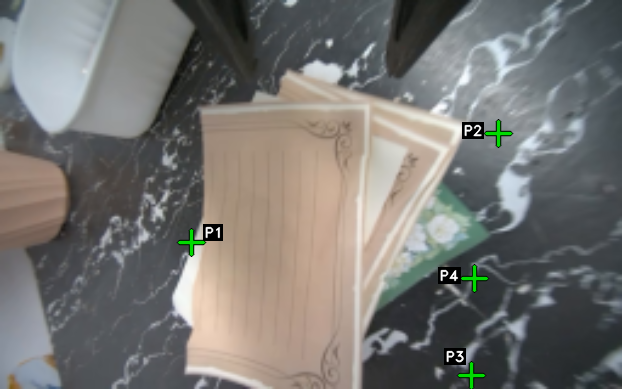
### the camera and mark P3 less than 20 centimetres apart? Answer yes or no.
yes

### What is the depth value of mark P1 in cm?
21.4 centimetres

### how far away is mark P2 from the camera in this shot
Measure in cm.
12.7 centimetres

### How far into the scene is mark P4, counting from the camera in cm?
12.8 centimetres

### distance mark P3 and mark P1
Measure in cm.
23.8 centimetres

